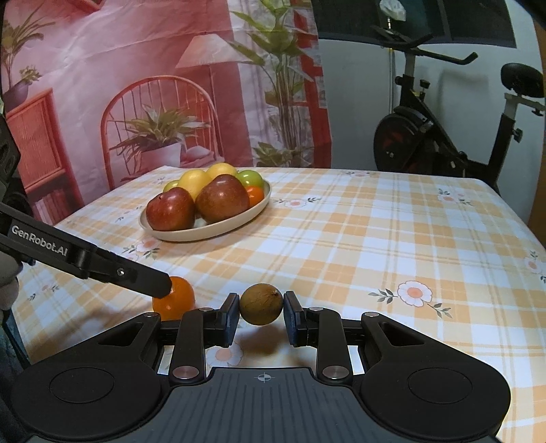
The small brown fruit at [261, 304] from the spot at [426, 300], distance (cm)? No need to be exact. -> The distance is about 13 cm.
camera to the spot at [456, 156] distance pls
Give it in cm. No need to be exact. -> Its depth is about 71 cm.
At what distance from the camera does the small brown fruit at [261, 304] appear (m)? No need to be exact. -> Maybe 0.13 m.
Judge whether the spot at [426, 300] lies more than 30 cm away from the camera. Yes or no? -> no
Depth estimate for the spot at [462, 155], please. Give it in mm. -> Somewhere near 685 mm.
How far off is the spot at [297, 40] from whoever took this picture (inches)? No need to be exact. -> Depth: 31 in.
